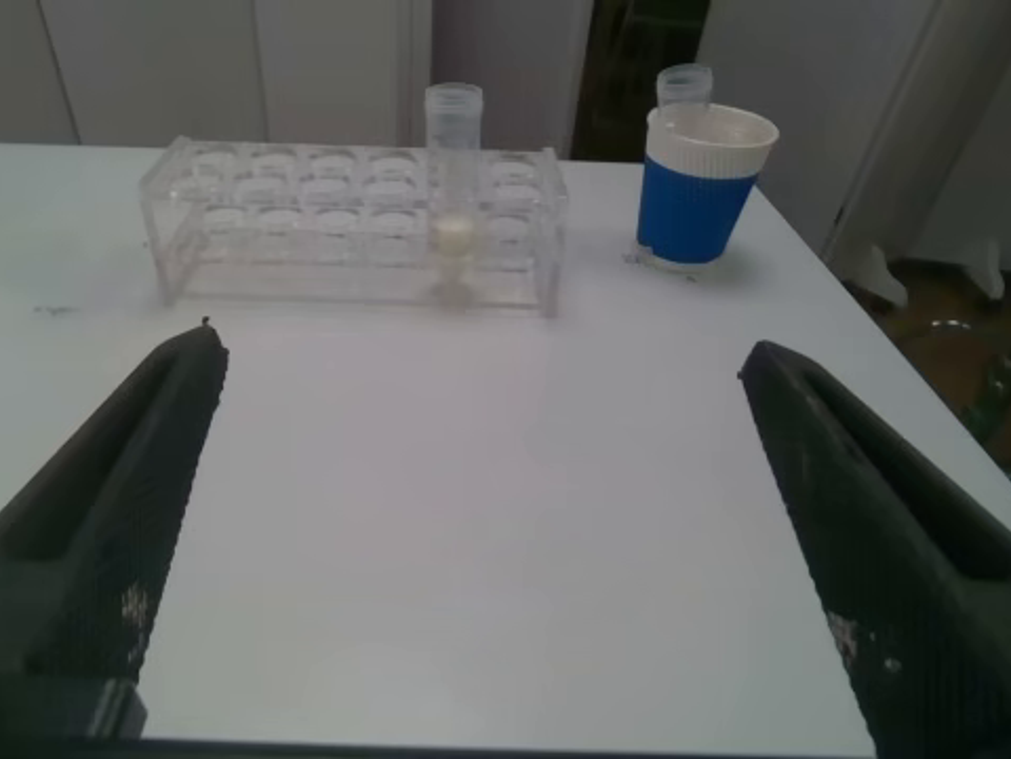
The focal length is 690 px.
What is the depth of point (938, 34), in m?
1.268
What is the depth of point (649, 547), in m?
0.284
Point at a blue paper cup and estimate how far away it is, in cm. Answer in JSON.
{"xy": [700, 171], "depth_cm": 40.5}
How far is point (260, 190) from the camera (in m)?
0.396
